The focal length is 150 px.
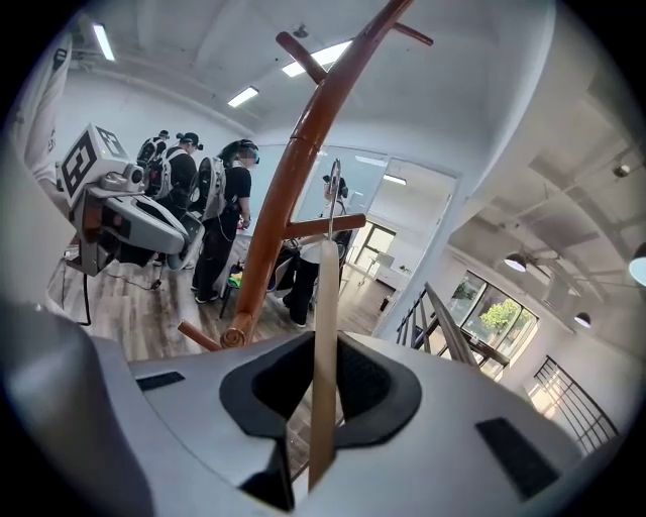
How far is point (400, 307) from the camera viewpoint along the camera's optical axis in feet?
5.740

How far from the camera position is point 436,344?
403.5cm

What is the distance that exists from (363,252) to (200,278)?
464.5 cm

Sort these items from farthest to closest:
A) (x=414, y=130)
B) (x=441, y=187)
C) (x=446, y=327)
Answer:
(x=441, y=187), (x=414, y=130), (x=446, y=327)

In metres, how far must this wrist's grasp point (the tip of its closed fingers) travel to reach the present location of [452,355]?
0.797

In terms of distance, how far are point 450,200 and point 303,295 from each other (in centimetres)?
203.0

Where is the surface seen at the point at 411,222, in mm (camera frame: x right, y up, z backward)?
(2593, 1042, -4205)

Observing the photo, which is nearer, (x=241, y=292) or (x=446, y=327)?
(x=241, y=292)

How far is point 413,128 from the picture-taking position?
158.7 cm

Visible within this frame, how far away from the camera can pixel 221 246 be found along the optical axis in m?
1.229

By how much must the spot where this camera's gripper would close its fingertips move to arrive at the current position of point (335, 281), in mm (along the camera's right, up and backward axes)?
(14, 35, -3)

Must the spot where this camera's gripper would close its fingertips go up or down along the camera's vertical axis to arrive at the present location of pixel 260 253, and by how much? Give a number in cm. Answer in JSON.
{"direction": "up", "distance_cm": 5.6}

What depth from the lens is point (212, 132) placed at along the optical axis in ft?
8.550

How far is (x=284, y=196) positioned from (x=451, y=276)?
17.519ft

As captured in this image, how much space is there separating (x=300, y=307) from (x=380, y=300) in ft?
8.576

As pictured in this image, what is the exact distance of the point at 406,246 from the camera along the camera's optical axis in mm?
4388

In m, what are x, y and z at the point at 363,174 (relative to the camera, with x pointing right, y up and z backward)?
(0.554, 1.199, -2.013)

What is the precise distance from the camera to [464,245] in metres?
3.411

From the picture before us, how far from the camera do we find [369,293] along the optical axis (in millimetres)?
3766

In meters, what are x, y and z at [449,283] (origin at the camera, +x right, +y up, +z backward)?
(3.759, -0.794, -3.842)

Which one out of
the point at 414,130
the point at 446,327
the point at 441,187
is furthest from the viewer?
the point at 441,187

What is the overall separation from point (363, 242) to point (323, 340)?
206.05 inches

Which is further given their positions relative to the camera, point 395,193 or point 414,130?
point 395,193

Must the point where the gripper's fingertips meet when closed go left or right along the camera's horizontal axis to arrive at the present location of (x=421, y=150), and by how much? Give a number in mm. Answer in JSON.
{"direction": "right", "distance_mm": 1263}

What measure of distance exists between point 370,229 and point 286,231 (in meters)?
5.186

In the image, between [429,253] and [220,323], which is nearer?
[220,323]

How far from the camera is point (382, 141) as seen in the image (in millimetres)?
1811
